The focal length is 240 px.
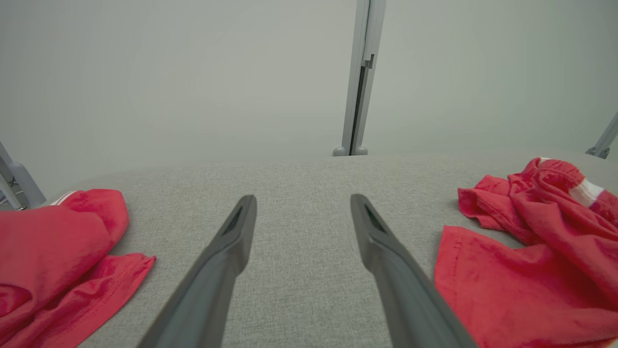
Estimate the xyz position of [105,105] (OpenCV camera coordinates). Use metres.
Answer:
(-0.531, -0.207, 0.601)

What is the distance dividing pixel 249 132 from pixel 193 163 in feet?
0.661

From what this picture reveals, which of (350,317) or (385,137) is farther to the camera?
(385,137)

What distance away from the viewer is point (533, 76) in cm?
69.9

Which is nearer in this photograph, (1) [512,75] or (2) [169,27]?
(2) [169,27]

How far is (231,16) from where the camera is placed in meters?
0.539

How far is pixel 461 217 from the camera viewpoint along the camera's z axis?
267 mm

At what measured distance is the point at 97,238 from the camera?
19.5 centimetres

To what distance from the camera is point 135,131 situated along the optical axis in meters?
0.649

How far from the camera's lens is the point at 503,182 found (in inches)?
11.38

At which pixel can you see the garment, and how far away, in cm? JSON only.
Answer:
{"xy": [526, 261], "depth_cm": 19.5}

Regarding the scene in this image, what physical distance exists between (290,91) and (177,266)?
1.810ft

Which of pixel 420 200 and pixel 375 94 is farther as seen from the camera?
pixel 375 94

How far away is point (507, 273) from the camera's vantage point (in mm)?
198

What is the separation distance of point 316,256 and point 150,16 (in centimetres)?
64.7

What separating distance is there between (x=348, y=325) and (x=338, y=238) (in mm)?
84

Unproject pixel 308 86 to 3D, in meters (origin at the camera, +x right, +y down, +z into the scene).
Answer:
(0.001, -0.268, 0.649)

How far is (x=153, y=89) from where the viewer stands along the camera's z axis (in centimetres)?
59.8
